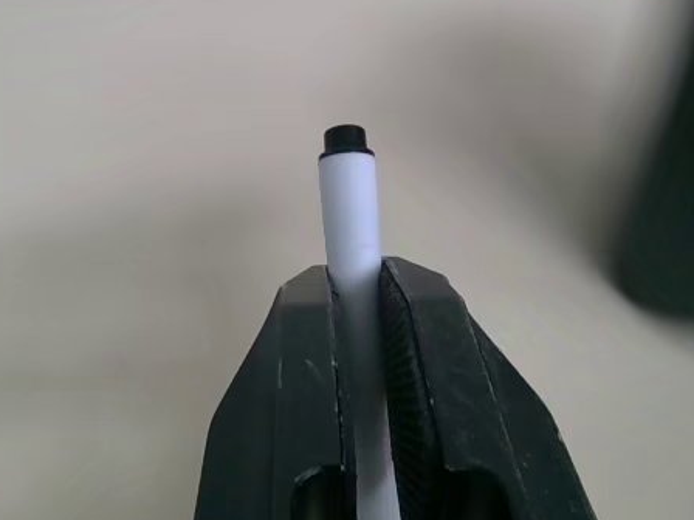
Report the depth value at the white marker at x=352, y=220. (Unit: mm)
94
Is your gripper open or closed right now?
It is closed around an object.
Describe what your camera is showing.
Black gripper fingers hold a white, pen-like marker with a black end above a pale, blurry surface, with a dark, out-of-focus object at the right edge.
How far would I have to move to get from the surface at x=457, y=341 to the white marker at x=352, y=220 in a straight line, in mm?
29
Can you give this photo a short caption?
White marker held in a black gripper
